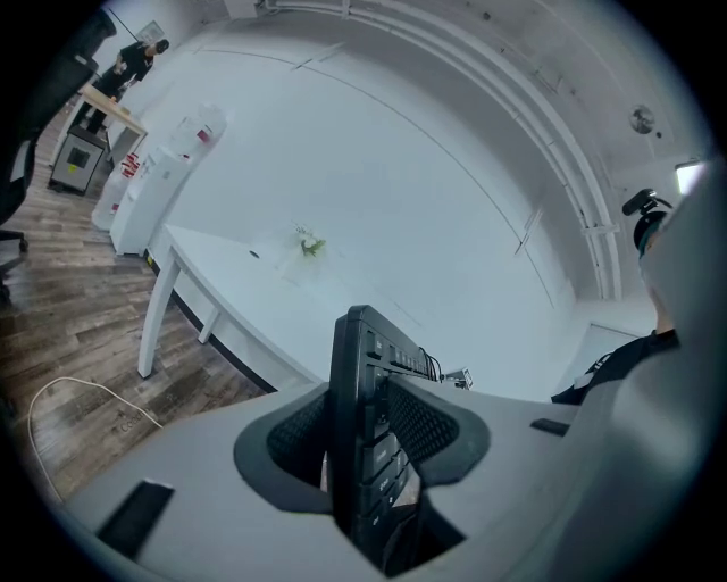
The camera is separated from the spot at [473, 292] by 1188 mm.
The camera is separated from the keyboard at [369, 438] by 83 mm.
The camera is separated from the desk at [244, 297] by 497 mm.
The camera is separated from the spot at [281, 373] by 1059 mm.
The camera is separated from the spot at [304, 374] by 435 mm.
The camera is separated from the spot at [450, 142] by 1057 mm.
